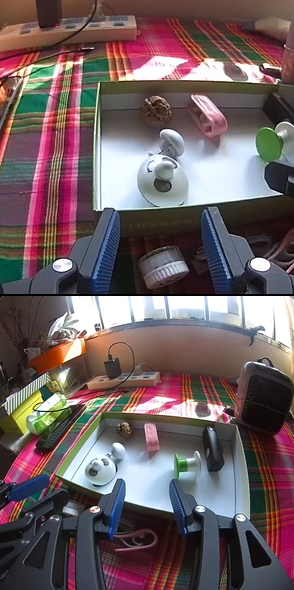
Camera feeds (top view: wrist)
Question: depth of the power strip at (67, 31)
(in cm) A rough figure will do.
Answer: 39 cm

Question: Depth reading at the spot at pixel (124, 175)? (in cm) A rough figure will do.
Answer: 21 cm

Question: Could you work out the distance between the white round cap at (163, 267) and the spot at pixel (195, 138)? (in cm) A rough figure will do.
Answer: 14 cm

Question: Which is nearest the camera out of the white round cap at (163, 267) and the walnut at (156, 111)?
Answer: the white round cap

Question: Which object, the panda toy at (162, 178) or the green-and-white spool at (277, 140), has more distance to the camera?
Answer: the green-and-white spool

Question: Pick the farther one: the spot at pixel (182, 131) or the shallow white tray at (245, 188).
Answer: the spot at pixel (182, 131)

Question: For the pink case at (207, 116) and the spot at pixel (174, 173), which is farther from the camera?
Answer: the pink case at (207, 116)

